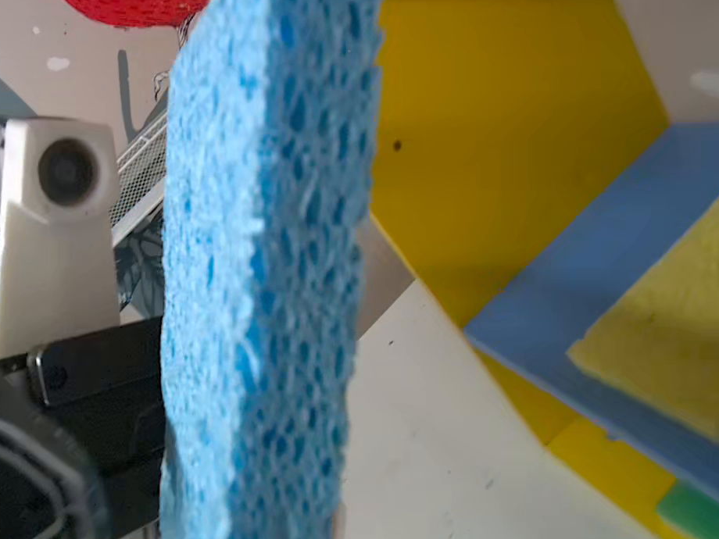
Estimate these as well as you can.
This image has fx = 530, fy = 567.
What's the range from the camera to point <65, 30>?
A. 343 mm
B. 213 mm
C. 132 mm
D. 552 mm
D. 552 mm
Order point <566, 533> and point <323, 111> by distance to the camera: which is closest?
A. point <323, 111>
B. point <566, 533>
A. point <323, 111>
Please tell me the depth of point <604, 416> as seen from the camera.
A. 155 mm
B. 290 mm
C. 83 mm
D. 542 mm
B. 290 mm
Which is at a greater distance from the camera, point <662, 109> or point <5, 331>?
A. point <662, 109>
B. point <5, 331>
A. point <662, 109>
Compute the depth of point <695, 185> in camera coordinates.
A. 238 mm
B. 369 mm
B. 369 mm
Using depth, how far is point <566, 533> from point <604, 416>?
A. 41 mm
B. 162 mm
C. 82 mm
B. 162 mm
